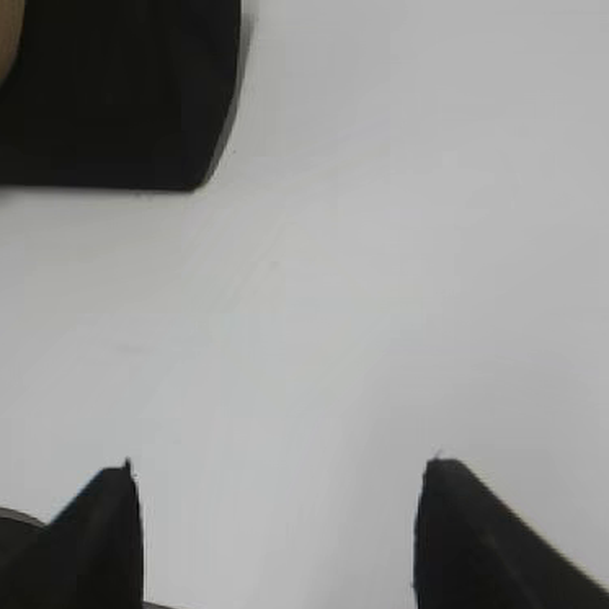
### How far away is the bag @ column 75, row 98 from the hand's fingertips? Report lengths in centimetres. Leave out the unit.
31.2

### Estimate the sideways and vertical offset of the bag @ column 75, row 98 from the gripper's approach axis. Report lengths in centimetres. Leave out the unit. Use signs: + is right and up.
-9.0, 3.0

